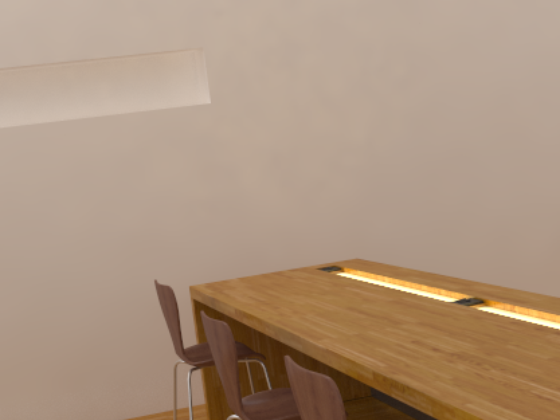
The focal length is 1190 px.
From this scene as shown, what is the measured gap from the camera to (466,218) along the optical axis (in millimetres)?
5904

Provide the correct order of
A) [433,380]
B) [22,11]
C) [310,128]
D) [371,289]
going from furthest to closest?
[310,128]
[22,11]
[371,289]
[433,380]

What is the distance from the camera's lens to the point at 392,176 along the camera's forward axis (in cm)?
580

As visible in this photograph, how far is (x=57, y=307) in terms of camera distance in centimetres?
540

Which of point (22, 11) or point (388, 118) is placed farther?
point (388, 118)

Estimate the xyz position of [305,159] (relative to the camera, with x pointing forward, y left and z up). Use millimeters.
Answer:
(5677, -123, 244)

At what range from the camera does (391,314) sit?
358cm

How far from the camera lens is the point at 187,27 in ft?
18.1

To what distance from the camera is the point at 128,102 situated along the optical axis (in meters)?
5.67

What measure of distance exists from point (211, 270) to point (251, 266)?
0.19 metres

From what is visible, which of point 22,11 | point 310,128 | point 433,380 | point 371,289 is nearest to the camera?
point 433,380

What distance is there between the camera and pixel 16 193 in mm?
5340

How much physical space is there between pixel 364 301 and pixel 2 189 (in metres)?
2.08

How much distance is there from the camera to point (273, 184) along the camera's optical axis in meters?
5.64

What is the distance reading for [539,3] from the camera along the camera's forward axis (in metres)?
5.98

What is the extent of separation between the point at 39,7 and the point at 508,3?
229 centimetres

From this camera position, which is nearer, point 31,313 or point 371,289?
point 371,289

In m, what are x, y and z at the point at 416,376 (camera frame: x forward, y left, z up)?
(2.67, -0.31, -0.37)

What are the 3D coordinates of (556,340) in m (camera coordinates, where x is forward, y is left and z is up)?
(2.86, -0.67, -0.32)

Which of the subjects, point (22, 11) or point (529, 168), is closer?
point (22, 11)

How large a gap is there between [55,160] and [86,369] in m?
0.95

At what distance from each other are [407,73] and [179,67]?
1.11 meters

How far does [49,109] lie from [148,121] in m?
0.48
